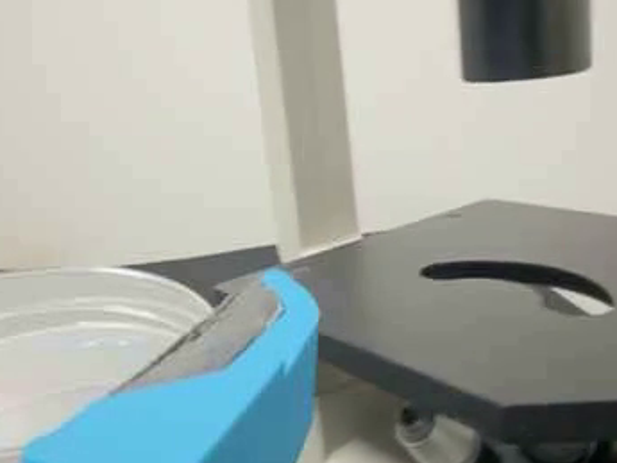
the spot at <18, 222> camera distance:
1096 millimetres
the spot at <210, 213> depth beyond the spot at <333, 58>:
702 millimetres
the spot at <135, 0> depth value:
1014 millimetres
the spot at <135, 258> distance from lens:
1116 millimetres
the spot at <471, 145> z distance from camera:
1029 millimetres
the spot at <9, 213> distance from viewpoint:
1092 millimetres
